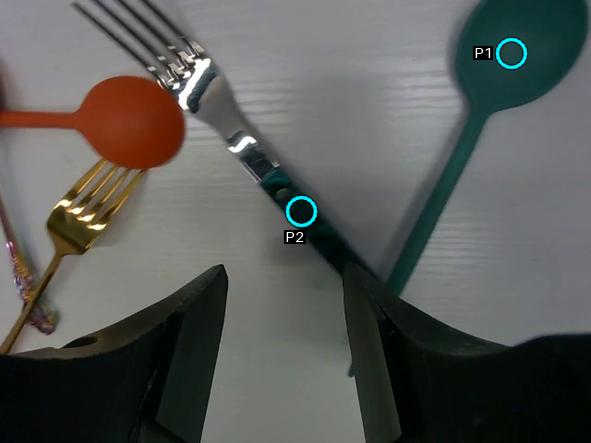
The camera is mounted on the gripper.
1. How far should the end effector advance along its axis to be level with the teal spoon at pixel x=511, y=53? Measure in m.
0.053 m
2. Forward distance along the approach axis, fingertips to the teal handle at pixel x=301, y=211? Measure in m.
0.028 m
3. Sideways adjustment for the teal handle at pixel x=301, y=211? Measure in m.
0.007 m right
